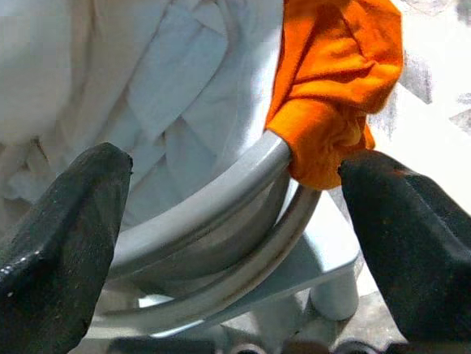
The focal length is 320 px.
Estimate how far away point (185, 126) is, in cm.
17.8
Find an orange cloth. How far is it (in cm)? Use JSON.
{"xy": [340, 66], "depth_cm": 14.5}
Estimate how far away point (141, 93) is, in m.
0.178
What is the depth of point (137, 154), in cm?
19.0
